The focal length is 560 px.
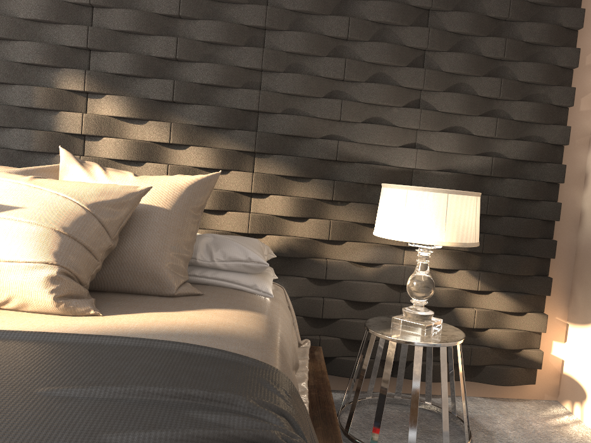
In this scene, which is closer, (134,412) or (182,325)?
(134,412)

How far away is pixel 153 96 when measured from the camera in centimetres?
271

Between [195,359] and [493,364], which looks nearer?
[195,359]

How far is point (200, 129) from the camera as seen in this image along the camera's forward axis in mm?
2741

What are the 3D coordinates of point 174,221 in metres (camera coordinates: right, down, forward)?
(-0.45, 0.00, 2.12)

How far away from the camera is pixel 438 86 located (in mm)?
2734

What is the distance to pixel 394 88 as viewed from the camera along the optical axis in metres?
2.72

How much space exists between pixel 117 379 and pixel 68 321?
528 millimetres

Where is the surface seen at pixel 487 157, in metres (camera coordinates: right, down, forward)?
(0.98, -0.33, 2.76)

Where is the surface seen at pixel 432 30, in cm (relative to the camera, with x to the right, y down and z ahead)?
(68, -95, 270)

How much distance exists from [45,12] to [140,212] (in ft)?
4.02

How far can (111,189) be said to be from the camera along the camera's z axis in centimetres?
195

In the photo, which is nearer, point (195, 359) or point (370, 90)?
point (195, 359)

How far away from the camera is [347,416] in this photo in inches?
103

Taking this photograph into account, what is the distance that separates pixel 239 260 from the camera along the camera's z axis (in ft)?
7.62

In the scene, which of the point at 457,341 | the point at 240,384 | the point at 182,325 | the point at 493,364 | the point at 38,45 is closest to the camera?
the point at 240,384

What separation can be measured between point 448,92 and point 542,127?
21.2 inches

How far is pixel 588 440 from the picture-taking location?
8.13ft

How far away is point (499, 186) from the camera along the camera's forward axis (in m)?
2.80

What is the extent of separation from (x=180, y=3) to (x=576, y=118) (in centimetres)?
209

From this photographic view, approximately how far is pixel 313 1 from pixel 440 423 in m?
2.10

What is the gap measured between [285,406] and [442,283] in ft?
5.77

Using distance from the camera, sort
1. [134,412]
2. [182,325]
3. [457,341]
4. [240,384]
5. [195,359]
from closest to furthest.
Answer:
1. [134,412]
2. [240,384]
3. [195,359]
4. [182,325]
5. [457,341]
